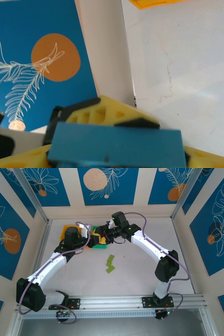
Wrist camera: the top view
Up or down, and how much, to bring the fingers in line with the blue brick @ <117, 149> in the wrist camera picture? In m, please. Leave out the unit. Positive means up.
+0.017
